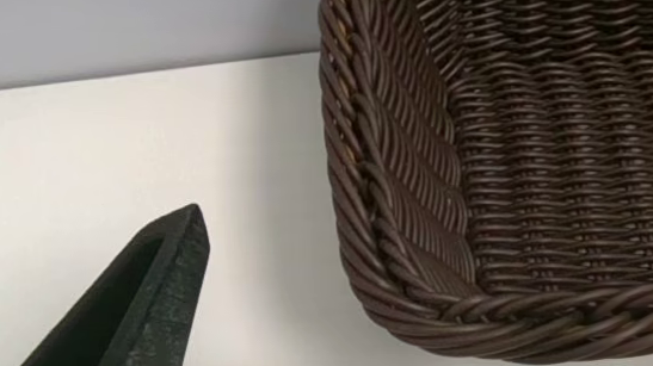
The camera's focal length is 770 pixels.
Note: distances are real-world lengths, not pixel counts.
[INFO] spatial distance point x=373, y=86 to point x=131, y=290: 154 mm
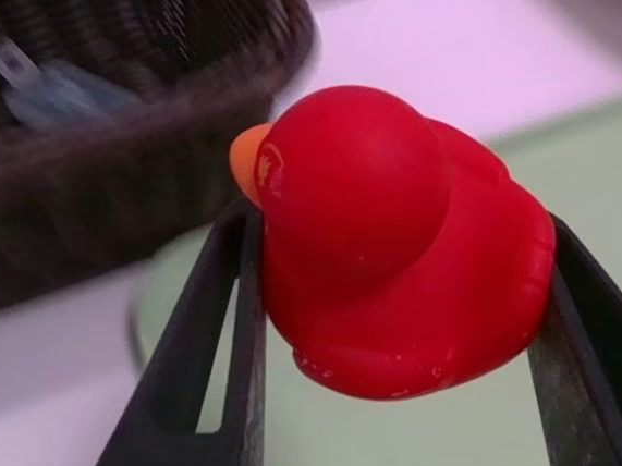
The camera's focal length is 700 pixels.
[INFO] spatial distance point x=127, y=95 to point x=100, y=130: 134 mm
